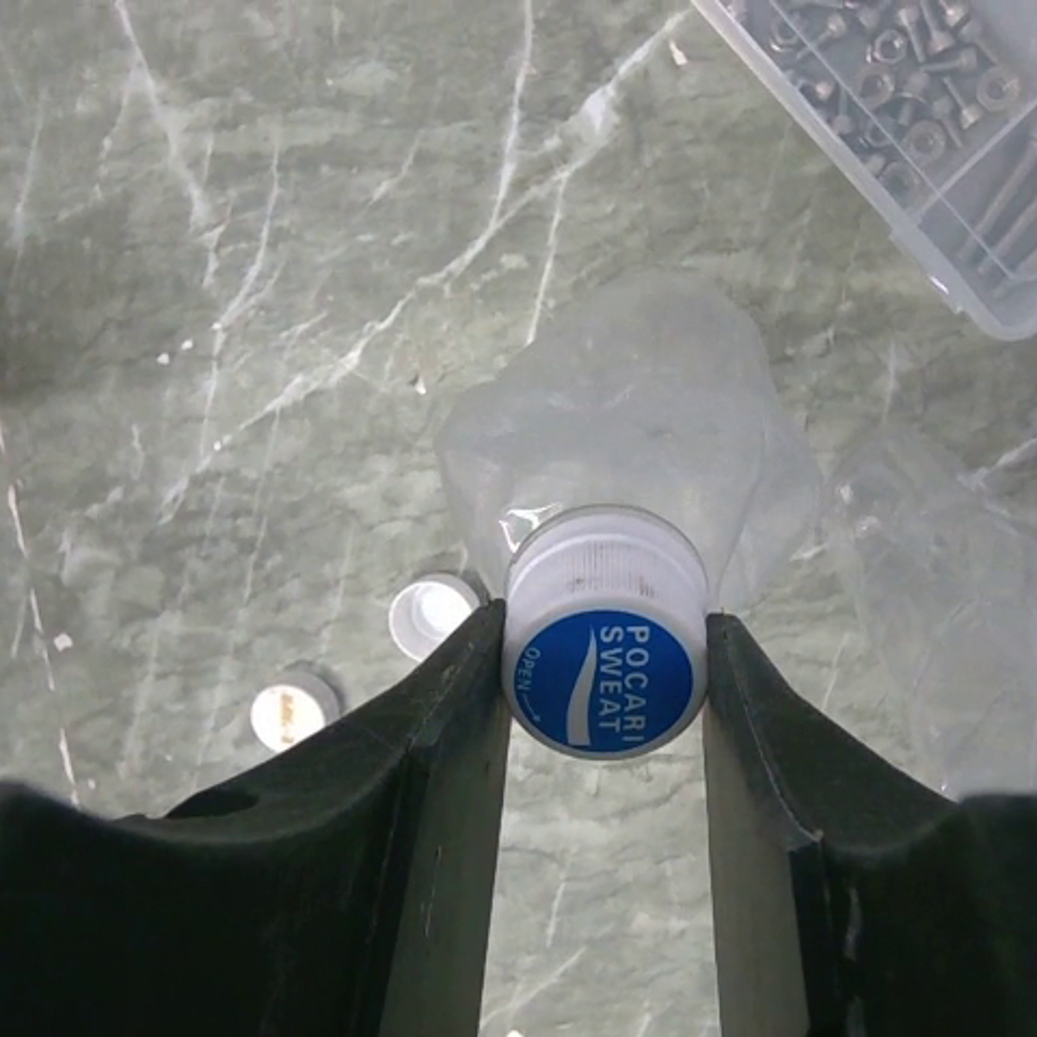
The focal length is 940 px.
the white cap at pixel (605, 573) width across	27 millimeters
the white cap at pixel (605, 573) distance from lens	128 millimeters
